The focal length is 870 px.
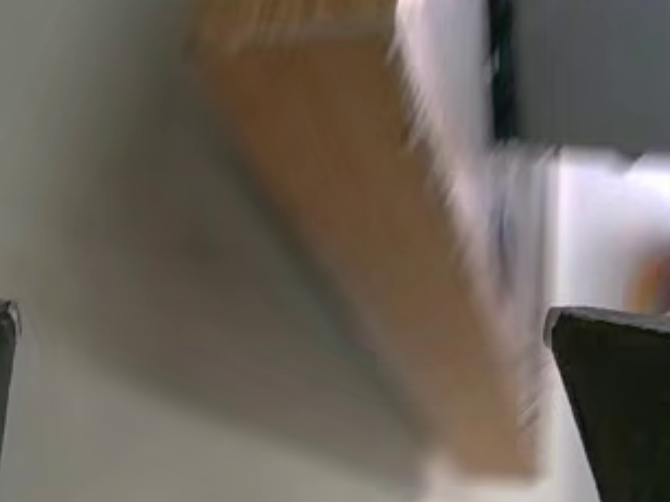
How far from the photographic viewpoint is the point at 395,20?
0.319 ft

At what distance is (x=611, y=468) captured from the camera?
93 millimetres

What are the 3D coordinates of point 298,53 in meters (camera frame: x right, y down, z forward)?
(-0.004, -0.023, 0.103)

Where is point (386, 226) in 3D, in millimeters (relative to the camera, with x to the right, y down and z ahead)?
(8, -4, 134)

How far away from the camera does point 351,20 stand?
3.87 inches

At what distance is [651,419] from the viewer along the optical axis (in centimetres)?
8.5

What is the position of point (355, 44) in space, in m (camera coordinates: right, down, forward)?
(0.002, -0.023, 0.100)

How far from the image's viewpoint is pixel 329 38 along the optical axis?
10.0 cm

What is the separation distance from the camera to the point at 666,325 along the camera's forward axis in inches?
3.45

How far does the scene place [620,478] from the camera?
9.2 cm

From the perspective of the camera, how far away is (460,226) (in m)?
0.13

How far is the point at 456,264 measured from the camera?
5.64 inches
